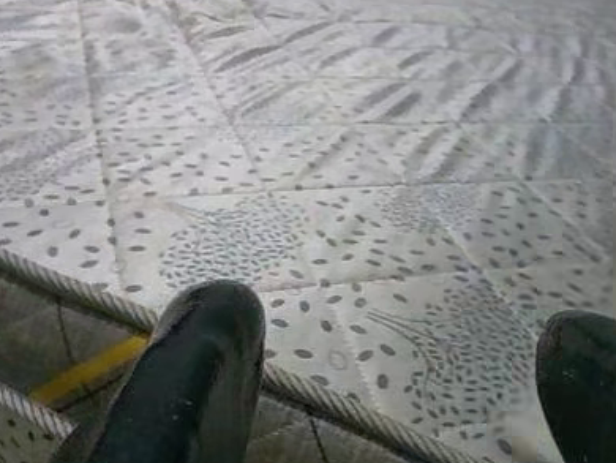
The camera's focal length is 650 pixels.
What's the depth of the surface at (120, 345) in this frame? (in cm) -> 31.4cm
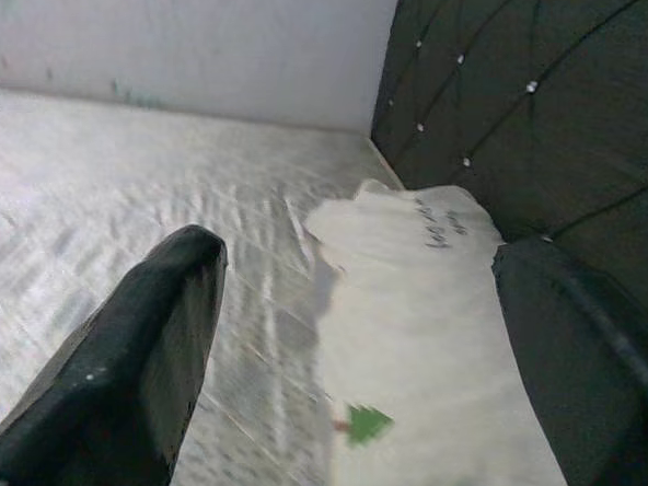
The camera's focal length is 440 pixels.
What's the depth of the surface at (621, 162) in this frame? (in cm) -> 53.2cm
